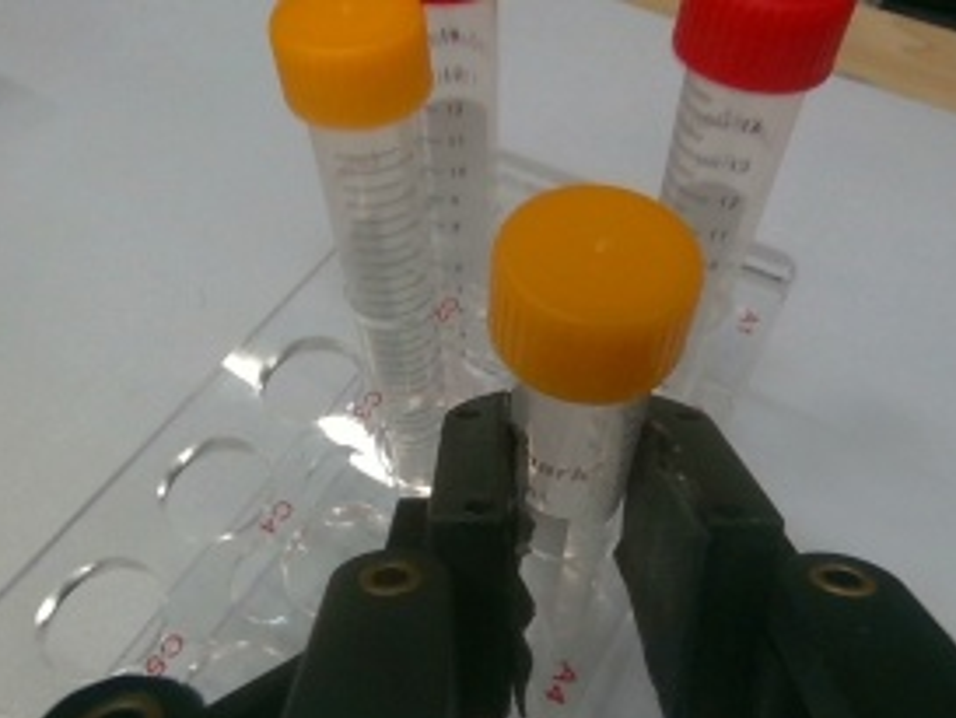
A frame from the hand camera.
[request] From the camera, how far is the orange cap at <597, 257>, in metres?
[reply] 0.060m
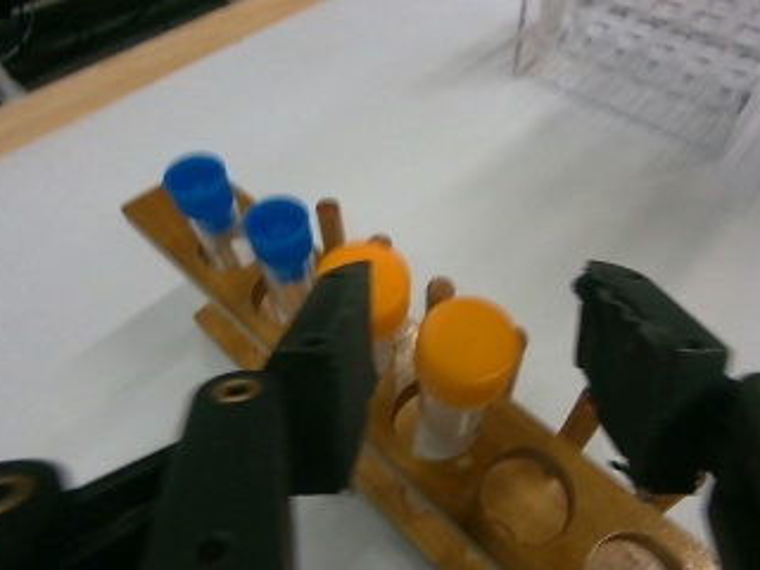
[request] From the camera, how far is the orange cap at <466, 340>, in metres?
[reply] 0.103m
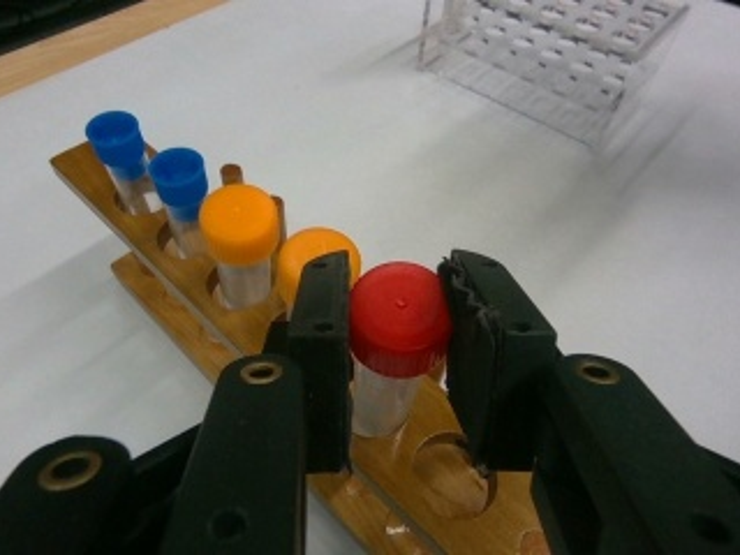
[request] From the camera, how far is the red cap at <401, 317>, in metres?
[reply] 0.090m
